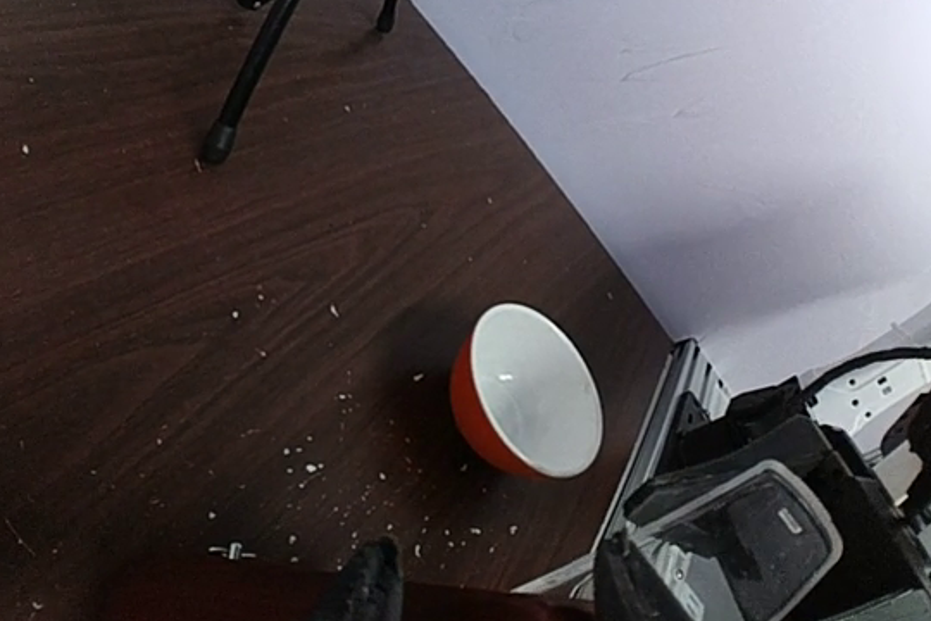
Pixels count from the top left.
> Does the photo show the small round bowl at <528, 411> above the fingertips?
yes
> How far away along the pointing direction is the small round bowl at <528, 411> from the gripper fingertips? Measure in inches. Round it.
around 10 inches
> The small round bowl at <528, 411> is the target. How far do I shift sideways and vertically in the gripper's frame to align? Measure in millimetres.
right 20 millimetres, then down 169 millimetres
